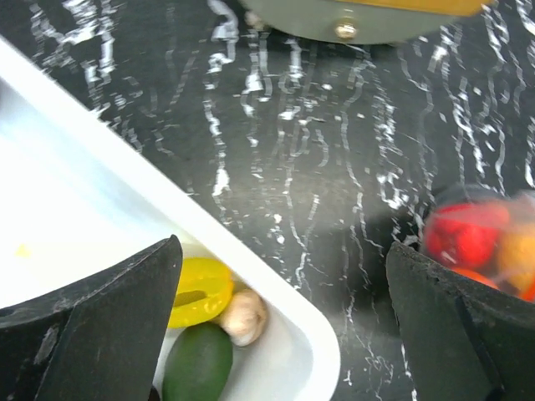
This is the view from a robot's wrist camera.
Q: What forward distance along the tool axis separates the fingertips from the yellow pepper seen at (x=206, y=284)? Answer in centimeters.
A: Around 6.2 centimeters.
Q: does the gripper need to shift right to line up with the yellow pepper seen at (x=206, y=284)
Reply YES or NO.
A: NO.
